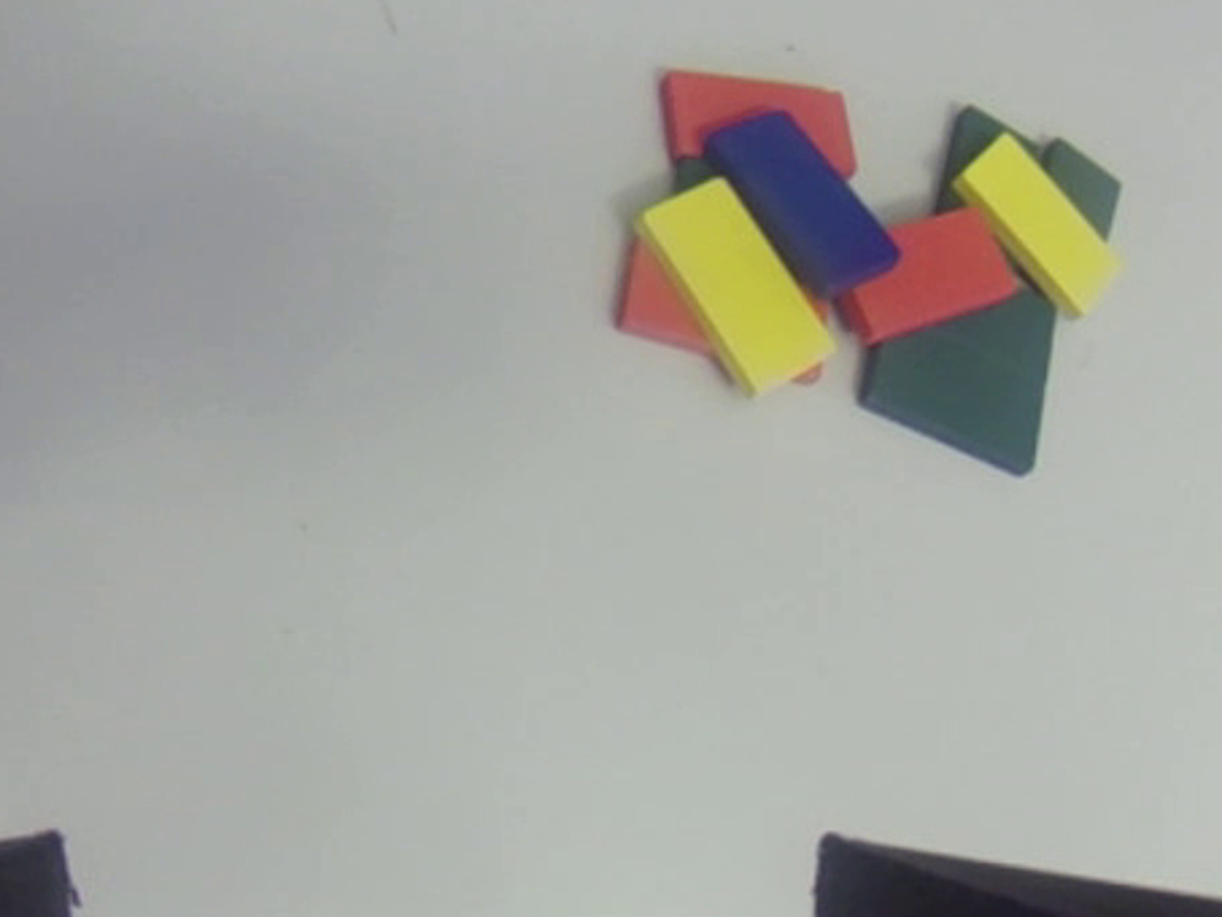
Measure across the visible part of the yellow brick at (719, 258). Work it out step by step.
Physical size ≈ 4.3 cm
Edge pixels: (676, 194), (797, 376)
Apparent size = √((797 - 676)² + (376 - 194)²) = 219 px
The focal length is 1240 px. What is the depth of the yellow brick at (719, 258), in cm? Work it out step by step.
Depth = focal length · physical size / apparent size = 1240 · 4.3 / 219 = 24.3 cm
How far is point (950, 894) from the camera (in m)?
0.086
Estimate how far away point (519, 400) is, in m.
0.232
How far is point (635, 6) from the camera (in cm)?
25.7
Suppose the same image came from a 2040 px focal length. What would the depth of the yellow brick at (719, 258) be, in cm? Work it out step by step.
Depth = focal length · physical size / apparent size = 2040 · 4.3 / 219 = 40.1 cm
